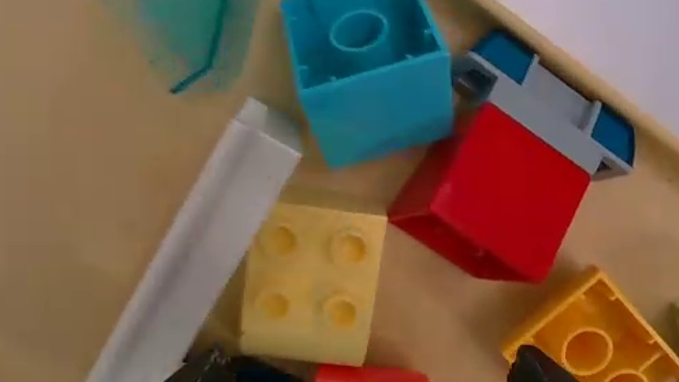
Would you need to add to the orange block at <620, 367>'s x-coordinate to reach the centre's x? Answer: no
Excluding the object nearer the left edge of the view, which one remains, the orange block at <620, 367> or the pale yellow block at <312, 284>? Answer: the orange block
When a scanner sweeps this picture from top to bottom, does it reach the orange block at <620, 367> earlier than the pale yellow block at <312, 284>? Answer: no
